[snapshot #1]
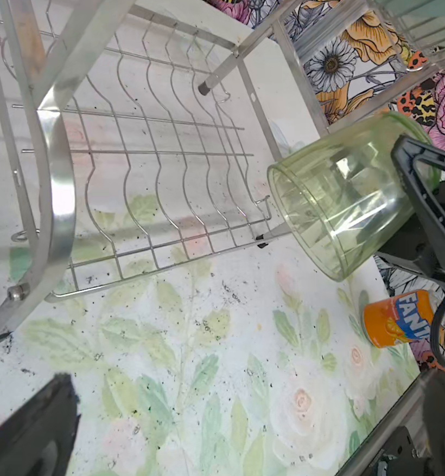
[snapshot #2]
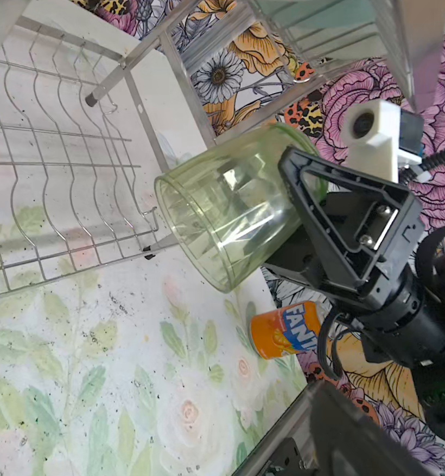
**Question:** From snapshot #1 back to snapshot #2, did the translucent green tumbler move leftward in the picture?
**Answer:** yes

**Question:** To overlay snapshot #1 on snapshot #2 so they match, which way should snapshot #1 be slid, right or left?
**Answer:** left

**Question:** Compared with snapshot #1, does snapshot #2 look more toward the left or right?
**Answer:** right

